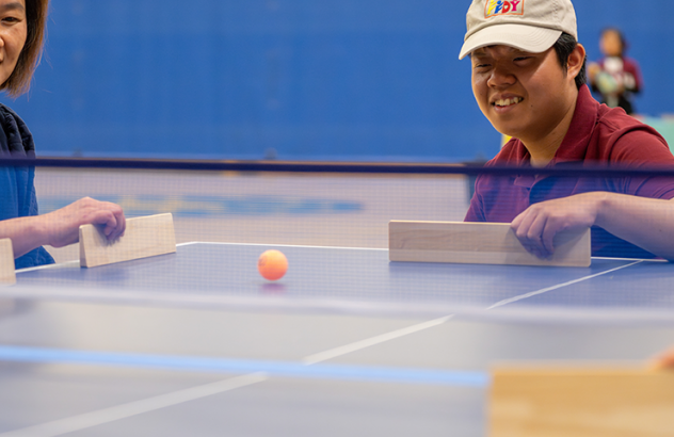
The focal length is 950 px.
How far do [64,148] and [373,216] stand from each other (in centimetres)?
846

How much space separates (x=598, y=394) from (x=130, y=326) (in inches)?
33.6

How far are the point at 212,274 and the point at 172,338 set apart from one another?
81 centimetres

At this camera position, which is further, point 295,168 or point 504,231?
point 504,231

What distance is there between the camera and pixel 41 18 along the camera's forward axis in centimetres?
290

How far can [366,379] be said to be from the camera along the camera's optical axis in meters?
1.25

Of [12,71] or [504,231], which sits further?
[12,71]

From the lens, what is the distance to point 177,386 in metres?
1.20

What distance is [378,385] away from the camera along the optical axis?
1228 mm

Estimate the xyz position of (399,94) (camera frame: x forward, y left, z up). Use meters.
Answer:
(10.49, -0.67, 1.34)

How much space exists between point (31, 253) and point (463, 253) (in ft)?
3.87

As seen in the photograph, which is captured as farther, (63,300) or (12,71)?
(12,71)

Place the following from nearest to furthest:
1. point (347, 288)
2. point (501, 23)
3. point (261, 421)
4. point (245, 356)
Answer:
point (261, 421) < point (245, 356) < point (347, 288) < point (501, 23)

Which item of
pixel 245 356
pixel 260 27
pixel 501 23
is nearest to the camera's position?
pixel 245 356

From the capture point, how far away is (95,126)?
11.0 meters

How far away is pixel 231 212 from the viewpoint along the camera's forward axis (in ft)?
15.1

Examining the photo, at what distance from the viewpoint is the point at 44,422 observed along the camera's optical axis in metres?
1.04

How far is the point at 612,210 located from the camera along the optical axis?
7.58 ft

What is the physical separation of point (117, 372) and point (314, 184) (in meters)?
0.91

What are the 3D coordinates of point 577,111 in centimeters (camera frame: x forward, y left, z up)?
(282, -69, 31)

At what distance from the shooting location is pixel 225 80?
10.8m

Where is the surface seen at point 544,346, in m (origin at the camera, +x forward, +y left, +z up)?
(1.43, -0.31, -0.19)

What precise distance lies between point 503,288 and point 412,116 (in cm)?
859
